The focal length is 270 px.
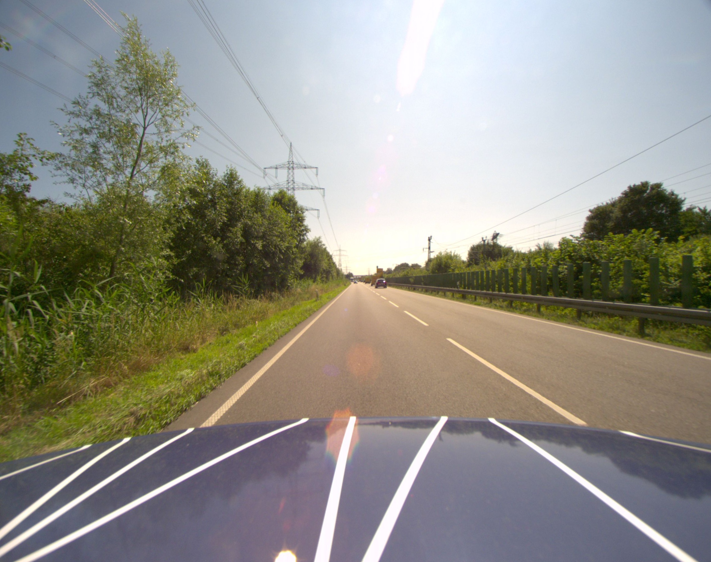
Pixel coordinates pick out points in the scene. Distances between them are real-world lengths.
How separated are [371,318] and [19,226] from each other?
32.6 ft

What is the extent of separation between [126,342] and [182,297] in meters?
7.76

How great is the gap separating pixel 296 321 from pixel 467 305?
9.77 m

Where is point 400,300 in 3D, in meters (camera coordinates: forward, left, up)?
(19.22, -3.15, -1.42)

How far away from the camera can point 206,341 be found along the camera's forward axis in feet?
23.7

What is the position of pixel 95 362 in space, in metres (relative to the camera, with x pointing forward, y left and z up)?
(4.91, 4.79, -1.49)

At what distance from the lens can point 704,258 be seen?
8214mm

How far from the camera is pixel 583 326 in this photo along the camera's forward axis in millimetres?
8273

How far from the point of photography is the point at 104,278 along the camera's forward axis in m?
8.97

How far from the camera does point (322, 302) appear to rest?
59.8 feet

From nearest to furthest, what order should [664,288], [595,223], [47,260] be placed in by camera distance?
[47,260] < [664,288] < [595,223]

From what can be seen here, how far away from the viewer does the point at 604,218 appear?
45.7 metres

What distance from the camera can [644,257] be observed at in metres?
10.2

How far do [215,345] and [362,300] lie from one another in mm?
13993

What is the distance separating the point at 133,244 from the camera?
8.79 meters

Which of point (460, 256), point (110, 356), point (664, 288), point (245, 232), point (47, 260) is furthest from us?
point (460, 256)

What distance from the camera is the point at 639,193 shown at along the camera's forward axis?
129 feet

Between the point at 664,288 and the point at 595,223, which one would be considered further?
the point at 595,223

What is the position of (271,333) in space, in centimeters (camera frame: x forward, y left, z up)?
(796, 251, -155)

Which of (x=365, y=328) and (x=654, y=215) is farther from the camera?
(x=654, y=215)

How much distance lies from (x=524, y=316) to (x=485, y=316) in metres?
1.55

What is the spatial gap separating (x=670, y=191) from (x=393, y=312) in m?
50.2

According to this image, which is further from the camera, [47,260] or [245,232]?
[245,232]
